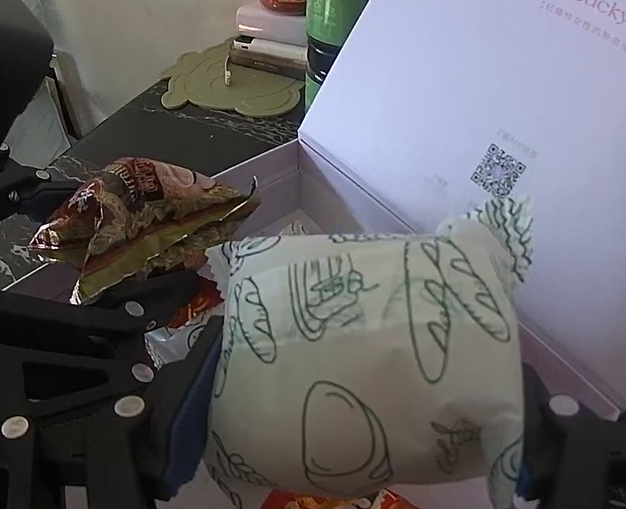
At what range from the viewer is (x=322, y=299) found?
91 mm

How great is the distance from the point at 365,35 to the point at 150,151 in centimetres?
20.3

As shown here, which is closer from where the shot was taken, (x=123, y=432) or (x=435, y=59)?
(x=123, y=432)

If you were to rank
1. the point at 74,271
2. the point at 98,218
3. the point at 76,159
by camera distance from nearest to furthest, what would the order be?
1. the point at 98,218
2. the point at 74,271
3. the point at 76,159

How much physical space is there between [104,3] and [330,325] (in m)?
0.673

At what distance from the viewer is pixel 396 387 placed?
3.09 inches

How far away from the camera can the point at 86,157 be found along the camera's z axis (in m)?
0.316

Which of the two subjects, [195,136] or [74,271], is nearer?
[74,271]

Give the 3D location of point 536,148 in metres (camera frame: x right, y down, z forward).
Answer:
(0.091, -0.042, 0.150)

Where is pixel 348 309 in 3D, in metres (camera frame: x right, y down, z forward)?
(0.007, 0.012, 0.087)

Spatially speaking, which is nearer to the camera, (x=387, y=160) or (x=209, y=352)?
(x=209, y=352)

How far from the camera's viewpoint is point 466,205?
174mm

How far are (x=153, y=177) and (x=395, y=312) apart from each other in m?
0.121

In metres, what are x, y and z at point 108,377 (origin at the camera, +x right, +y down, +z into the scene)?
(-0.059, 0.036, 0.107)

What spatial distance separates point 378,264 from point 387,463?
0.044 meters

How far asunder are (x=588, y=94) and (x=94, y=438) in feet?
0.634

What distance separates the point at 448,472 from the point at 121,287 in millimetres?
119

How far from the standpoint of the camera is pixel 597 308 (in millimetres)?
140

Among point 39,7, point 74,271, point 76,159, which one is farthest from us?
point 39,7

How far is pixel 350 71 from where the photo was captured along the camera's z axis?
208 mm

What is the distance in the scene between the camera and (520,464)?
67mm

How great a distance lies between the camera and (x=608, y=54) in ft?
0.405

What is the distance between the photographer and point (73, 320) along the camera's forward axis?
11.3 cm
